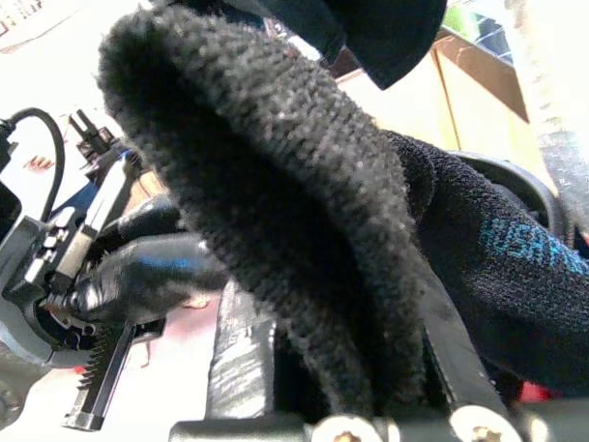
camera to the spot at pixel (x=23, y=228) distance pls

Looking through the camera, the spot at pixel (x=23, y=228) is about 14.4 cm away.

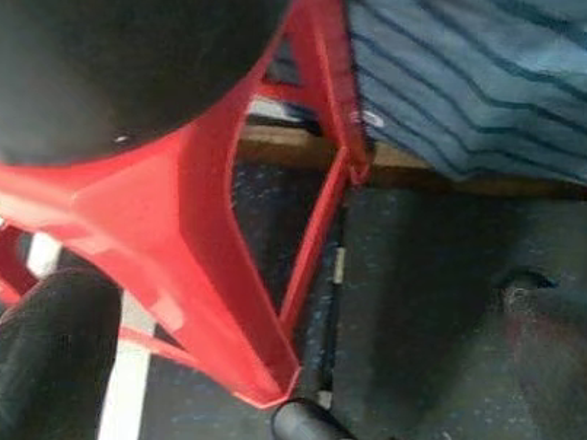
camera to the spot at pixel (x=458, y=426) distance pls

Looking through the camera, the spot at pixel (x=458, y=426) is about 63.0 cm away.

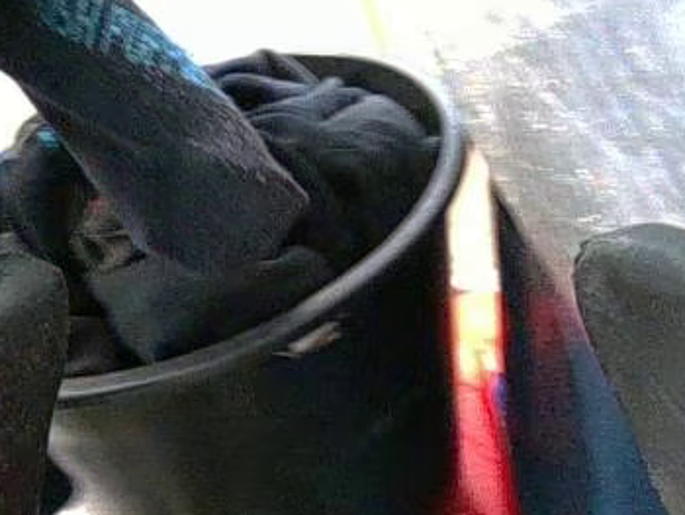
camera to the spot at pixel (x=196, y=359) distance pls

Looking through the camera, the spot at pixel (x=196, y=359) is about 26.4 cm away.

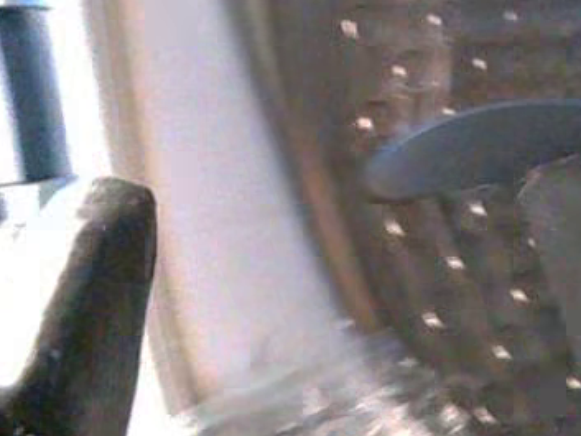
camera to the spot at pixel (x=290, y=384) distance pls

Looking through the camera, the spot at pixel (x=290, y=384) is about 23.6 cm away.

